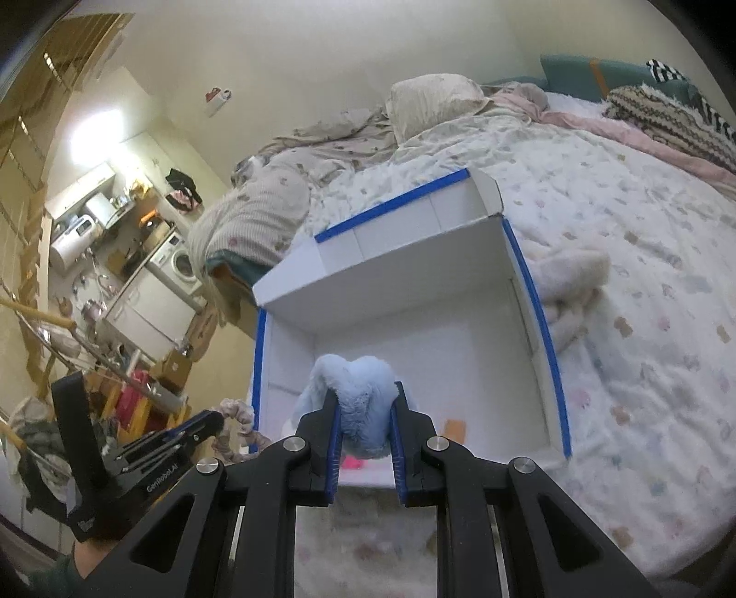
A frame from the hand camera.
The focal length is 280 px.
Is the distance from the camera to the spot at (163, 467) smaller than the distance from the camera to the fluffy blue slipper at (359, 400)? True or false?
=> False
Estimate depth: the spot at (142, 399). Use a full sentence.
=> The range from the camera to the spot at (142, 399) is 131.5 centimetres.
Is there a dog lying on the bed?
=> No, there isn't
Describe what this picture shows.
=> A black gripper holds a fluffy light blue item at an open white box with blue edges on a bed with patterned bedding, with a cluttered kitchen area in the background.
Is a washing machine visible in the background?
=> Yes, it is
